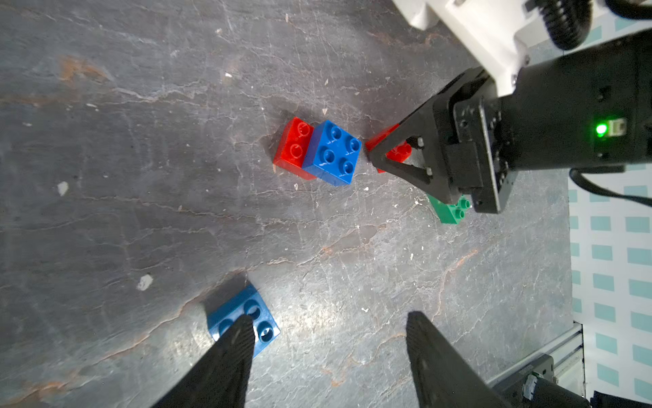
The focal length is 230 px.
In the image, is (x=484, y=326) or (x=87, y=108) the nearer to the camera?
(x=87, y=108)

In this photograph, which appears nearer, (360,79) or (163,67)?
(163,67)

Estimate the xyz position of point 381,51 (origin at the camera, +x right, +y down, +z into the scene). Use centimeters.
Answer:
(5.5, -14.2, 23.5)

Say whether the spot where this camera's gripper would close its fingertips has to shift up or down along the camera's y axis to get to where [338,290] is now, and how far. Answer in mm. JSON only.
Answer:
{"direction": "down", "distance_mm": 23}

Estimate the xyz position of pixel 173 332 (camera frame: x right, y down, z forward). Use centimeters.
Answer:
(-9.2, 7.5, 13.5)

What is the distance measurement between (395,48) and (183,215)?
0.251 metres

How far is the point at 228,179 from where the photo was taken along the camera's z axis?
0.154 metres

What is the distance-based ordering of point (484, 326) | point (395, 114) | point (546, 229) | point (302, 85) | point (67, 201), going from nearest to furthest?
1. point (67, 201)
2. point (302, 85)
3. point (395, 114)
4. point (484, 326)
5. point (546, 229)

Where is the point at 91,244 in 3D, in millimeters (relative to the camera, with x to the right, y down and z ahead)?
(-124, 23, 119)

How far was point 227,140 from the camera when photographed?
0.155 metres

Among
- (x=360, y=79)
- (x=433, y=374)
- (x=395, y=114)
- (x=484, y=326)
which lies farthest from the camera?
(x=484, y=326)

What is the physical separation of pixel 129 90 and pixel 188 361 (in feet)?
0.502

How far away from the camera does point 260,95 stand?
0.552ft

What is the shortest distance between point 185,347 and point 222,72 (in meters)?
0.166

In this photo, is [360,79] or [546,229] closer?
[360,79]

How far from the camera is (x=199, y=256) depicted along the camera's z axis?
5.64 inches

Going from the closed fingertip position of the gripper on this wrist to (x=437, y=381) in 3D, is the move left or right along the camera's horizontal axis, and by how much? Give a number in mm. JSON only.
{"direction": "right", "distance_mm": 35}

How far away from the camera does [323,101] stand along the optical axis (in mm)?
196

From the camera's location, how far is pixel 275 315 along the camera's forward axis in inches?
6.54

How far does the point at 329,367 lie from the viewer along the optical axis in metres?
0.187

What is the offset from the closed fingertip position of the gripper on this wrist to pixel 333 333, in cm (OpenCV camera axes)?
(0.4, 5.5, 9.5)

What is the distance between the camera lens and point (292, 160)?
15.7 centimetres

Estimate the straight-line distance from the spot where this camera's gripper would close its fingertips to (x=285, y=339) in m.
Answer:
0.094

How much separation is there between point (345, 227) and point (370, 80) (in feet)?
0.450

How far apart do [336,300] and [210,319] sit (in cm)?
9.6

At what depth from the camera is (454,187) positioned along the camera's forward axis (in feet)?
0.526

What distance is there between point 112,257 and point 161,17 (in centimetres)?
13.5
